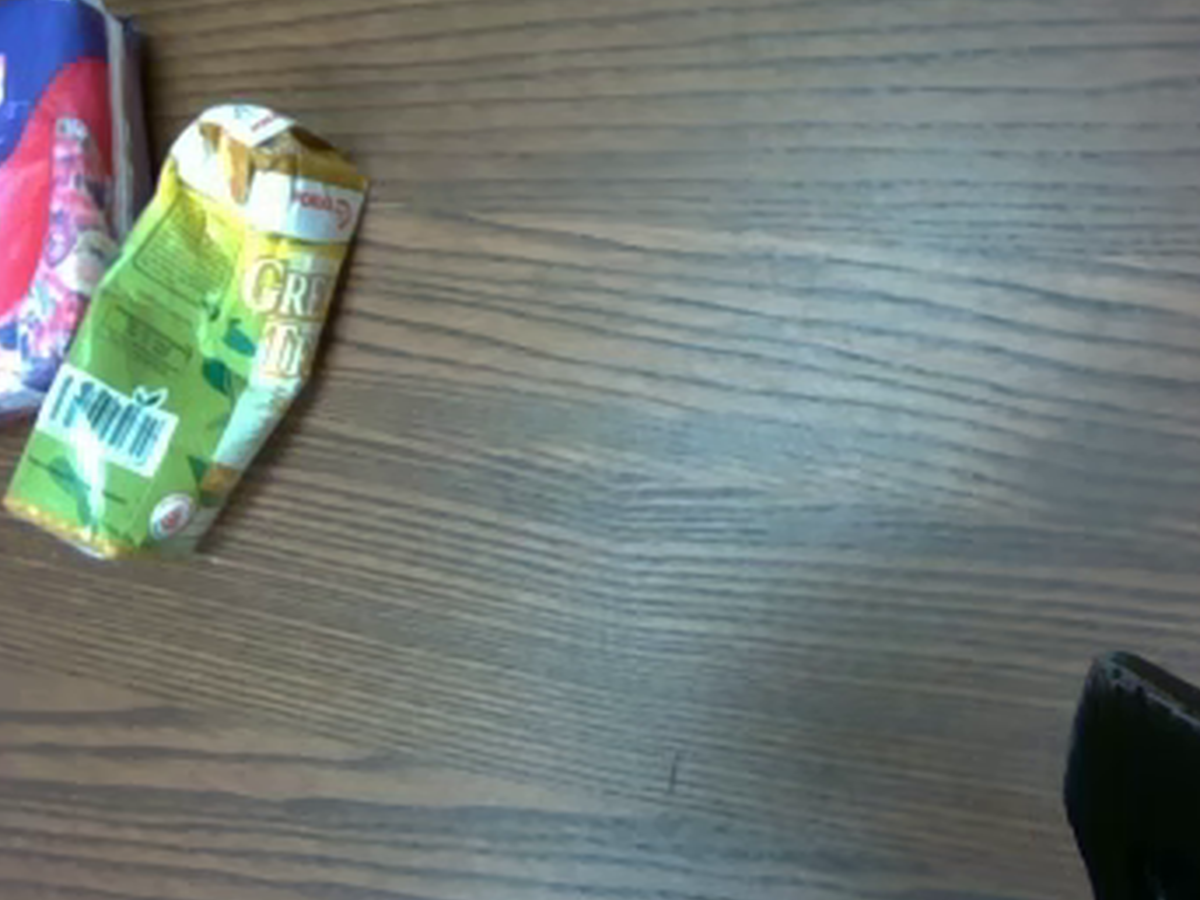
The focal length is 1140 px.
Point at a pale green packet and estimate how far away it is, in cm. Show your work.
Pixel: (180, 383)
Edges: (92, 552), (303, 130)
Size in pixels = sqrt((303 - 92)^2 + (552 - 130)^2) = 472 px
Real size: about 13.2 cm
Depth = focal length * real size / size in pixels = 1140 * 13.2 / 472 = 31.9 cm
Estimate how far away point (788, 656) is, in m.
0.308
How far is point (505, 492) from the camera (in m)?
0.337
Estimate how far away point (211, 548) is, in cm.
36.0
